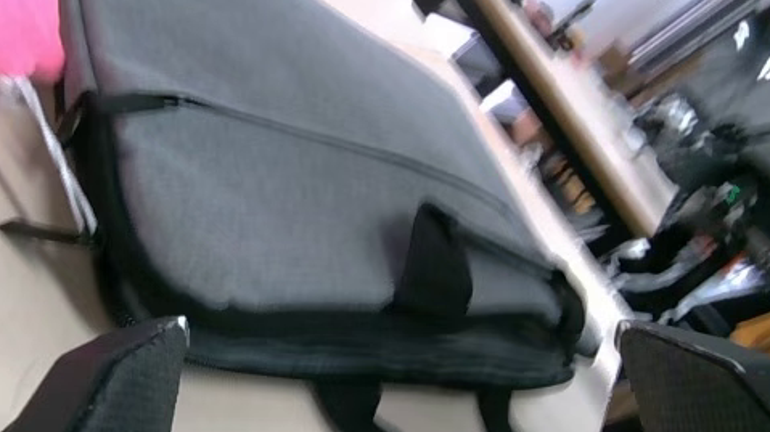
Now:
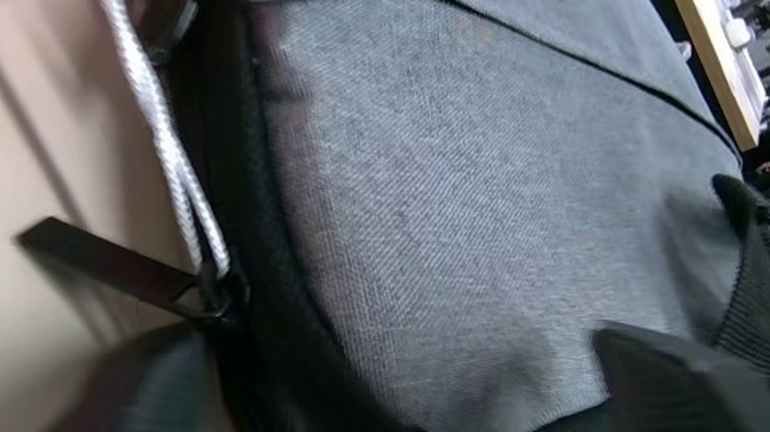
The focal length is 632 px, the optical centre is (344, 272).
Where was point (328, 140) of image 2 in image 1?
[145, 170]
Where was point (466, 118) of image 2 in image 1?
[236, 166]
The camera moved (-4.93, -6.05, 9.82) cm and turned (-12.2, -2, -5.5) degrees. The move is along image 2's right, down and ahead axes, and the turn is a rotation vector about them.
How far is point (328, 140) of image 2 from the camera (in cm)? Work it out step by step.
Same point in image 1: (145, 170)
Lens distortion: small
Without the rotation = (145, 170) rotated by (12.2, 2, 5.5) degrees = (175, 8)
Disparity in x = 175 - 328 = -153 px
Pixels from centre = 175 - 344 = -169 px
Depth = (focal length * move right - pixels from centre * move ahead) / disparity = (632 * (-4.93) - (-169) * 9.82) / (-153) = (-3115.76 - (-1659.58)) / (-153) = -1456.18 / (-153) = 9.5 cm
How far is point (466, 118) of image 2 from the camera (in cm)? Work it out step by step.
Same point in image 1: (236, 166)
Lens distortion: small
Without the rotation = (236, 166) rotated by (12.2, 2, 5.5) degrees = (271, 12)
Disparity in x = 271 - 466 = -195 px
Pixels from centre = 271 - 344 = -73 px
Depth = (focal length * move right - pixels from centre * move ahead) / disparity = (632 * (-4.93) - (-73) * 9.82) / (-195) = (-3115.76 - (-716.86)) / (-195) = -2398.9 / (-195) = 12.3 cm
